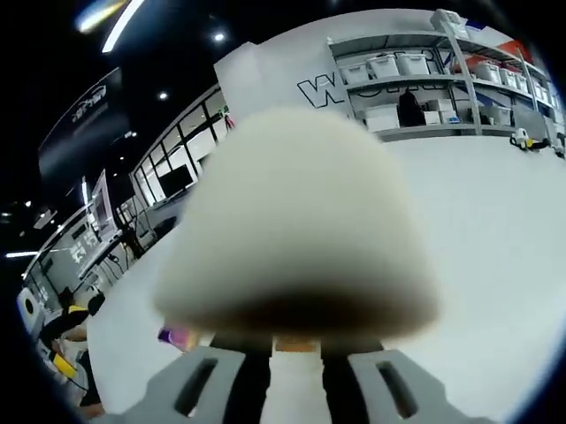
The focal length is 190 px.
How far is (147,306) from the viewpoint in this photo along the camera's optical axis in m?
0.244

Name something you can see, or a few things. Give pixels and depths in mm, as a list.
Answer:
- purple packet (172, 336): 158 mm

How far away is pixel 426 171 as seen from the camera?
0.345 m

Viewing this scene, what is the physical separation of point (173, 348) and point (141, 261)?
489 millimetres

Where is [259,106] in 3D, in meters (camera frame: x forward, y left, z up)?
(2.148, 0.455, 1.592)

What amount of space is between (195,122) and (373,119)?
3.550 metres

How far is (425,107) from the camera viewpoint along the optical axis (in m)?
1.499

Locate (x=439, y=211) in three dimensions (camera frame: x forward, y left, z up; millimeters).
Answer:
(215, -220, 17)

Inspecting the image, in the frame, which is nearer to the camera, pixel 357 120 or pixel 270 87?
pixel 357 120

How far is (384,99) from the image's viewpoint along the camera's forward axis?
1761 mm

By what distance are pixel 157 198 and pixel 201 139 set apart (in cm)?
267.3

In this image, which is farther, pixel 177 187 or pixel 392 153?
pixel 177 187

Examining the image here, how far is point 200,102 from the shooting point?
2894 mm

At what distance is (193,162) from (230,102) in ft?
6.977

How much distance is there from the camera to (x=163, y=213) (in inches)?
90.65

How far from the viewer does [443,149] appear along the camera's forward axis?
0.451 metres

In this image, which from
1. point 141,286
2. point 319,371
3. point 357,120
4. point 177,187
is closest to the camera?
point 319,371

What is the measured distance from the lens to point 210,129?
3197mm
